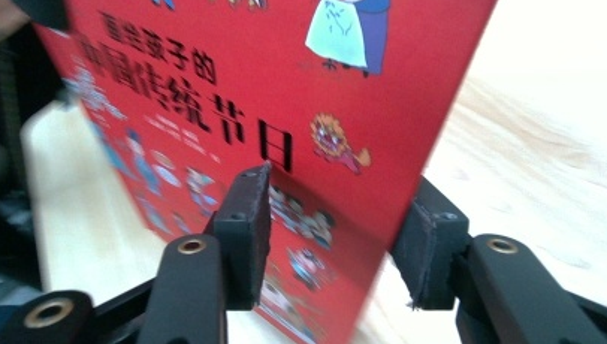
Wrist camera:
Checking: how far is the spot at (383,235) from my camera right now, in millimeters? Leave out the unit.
87
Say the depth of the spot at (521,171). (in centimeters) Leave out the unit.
23.4
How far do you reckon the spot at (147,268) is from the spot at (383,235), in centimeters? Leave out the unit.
26.7
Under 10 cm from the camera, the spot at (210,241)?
Yes
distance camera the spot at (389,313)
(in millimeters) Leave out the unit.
215
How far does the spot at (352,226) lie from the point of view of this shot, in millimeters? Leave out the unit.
92
